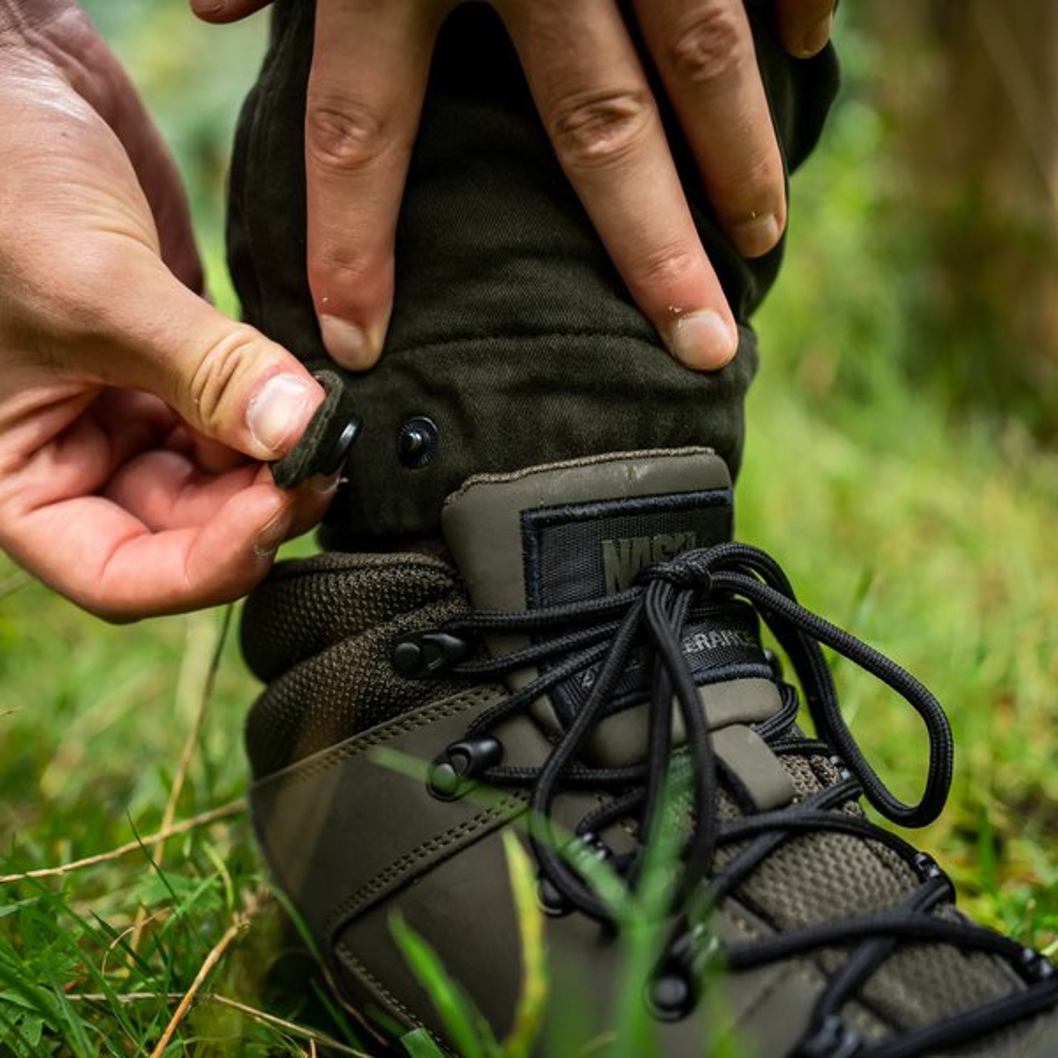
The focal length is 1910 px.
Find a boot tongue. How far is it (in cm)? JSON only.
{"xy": [600, 559], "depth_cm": 45.2}
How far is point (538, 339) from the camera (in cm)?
45.9
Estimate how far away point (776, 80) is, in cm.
48.3
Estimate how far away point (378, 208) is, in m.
0.46
